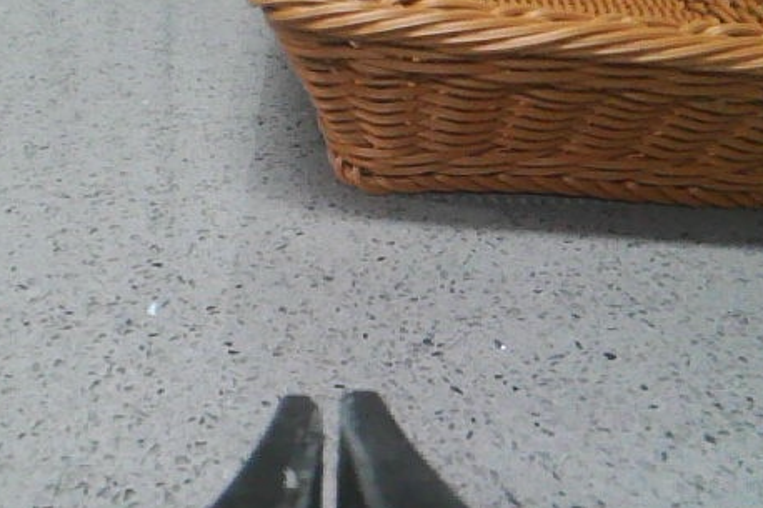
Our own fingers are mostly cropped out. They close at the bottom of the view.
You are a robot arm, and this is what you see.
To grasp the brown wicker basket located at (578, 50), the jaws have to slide right.
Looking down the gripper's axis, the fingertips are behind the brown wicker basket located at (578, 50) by 0.106 m.
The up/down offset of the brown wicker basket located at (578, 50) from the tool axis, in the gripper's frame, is 0.049 m up.
